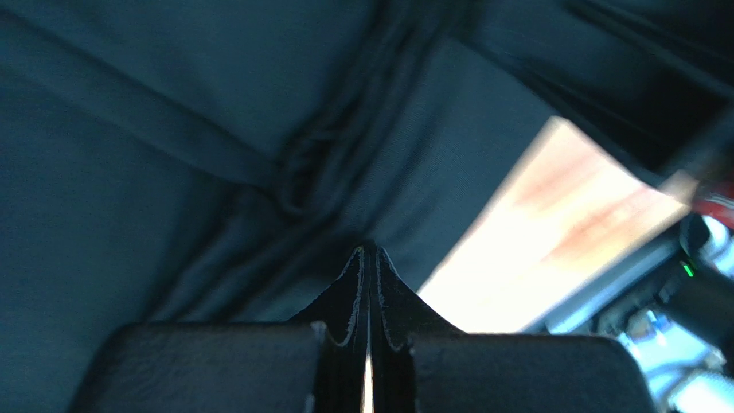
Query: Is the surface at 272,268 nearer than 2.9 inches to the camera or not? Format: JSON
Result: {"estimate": false}
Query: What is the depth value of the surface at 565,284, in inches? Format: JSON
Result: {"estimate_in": 10.9}
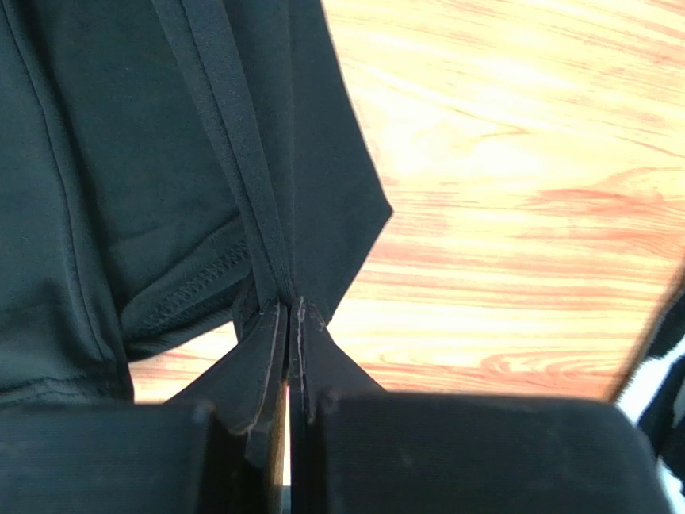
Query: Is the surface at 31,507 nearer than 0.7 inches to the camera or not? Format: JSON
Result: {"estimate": false}
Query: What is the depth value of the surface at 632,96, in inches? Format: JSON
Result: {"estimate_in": 9.5}
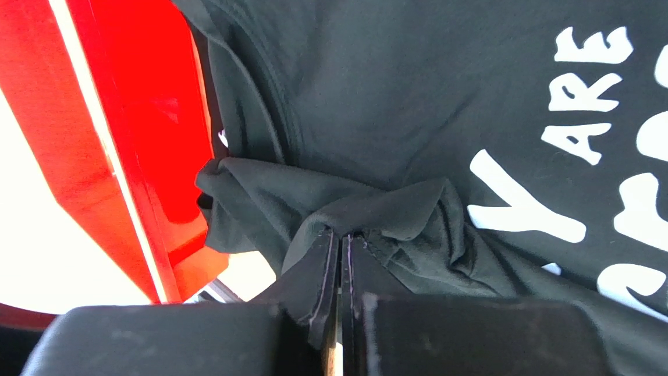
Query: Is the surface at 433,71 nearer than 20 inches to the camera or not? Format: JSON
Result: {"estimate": true}
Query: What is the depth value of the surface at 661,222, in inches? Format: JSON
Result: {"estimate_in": 5.0}
